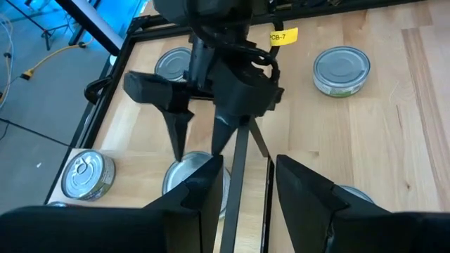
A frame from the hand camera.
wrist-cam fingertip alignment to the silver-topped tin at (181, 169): Left: 6.8 centimeters, down: 9.3 centimeters
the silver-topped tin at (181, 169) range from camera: 29.1 centimeters
